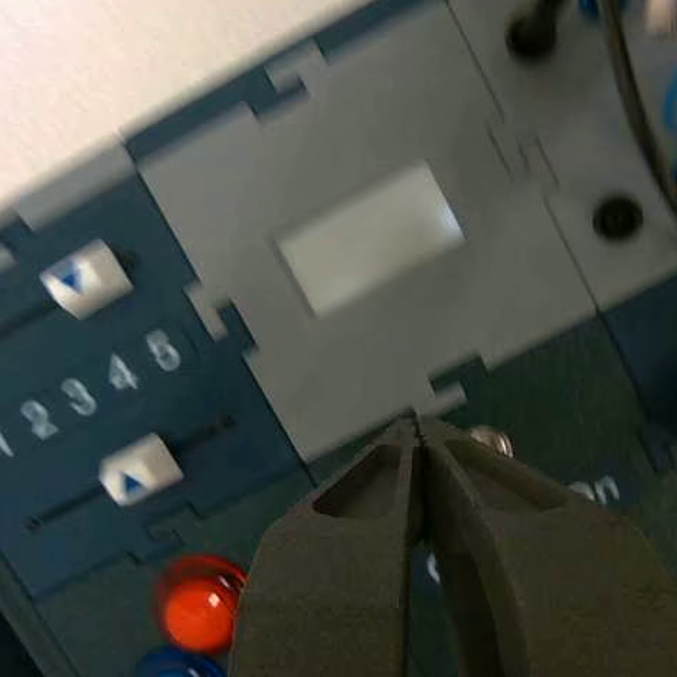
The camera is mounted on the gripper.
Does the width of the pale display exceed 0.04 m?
Nope.

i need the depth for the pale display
Maybe 0.181 m.

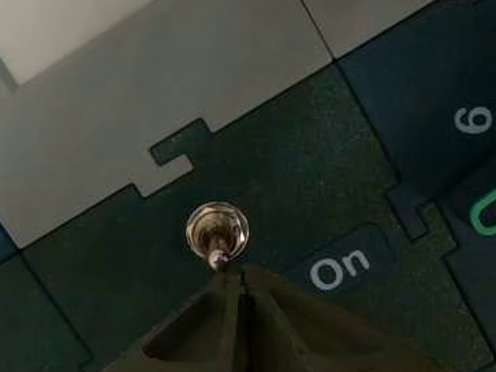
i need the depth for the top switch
Maybe 0.161 m.

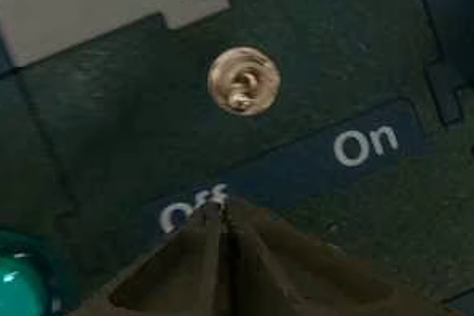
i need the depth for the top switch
Maybe 0.170 m.

